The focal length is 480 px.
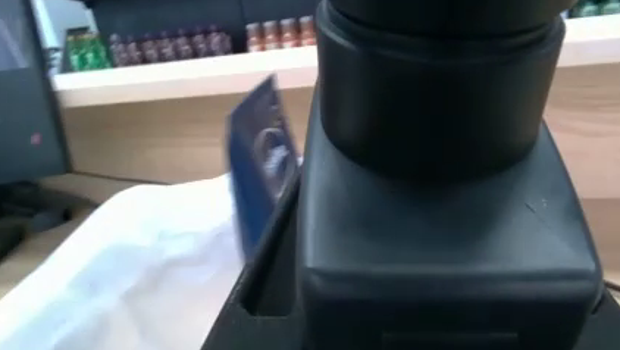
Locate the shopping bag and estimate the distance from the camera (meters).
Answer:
(94, 311), 0.274 meters

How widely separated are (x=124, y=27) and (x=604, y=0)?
1.896 meters

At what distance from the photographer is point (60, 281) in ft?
0.785

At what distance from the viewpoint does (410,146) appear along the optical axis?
2.46 inches

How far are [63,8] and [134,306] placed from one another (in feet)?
7.641

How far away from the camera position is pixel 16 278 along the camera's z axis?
0.540 m

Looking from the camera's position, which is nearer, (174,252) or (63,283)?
(63,283)

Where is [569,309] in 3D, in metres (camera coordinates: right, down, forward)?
(0.031, 0.016, 0.053)

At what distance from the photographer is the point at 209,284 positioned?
12.58 inches

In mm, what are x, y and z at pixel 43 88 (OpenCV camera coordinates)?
(-247, -80, 488)

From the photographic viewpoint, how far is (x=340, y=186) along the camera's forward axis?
0.066 metres

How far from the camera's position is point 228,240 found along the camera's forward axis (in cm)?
31.2

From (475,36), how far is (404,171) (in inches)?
0.78

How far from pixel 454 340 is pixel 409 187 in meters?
0.021

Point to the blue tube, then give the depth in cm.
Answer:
[259,168], 20.7 cm

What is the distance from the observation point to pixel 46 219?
25.06 inches

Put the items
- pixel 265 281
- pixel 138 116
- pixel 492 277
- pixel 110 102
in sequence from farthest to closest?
pixel 138 116
pixel 110 102
pixel 265 281
pixel 492 277

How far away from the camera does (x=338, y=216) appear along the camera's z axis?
6.2 cm

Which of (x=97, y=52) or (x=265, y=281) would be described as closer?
(x=265, y=281)
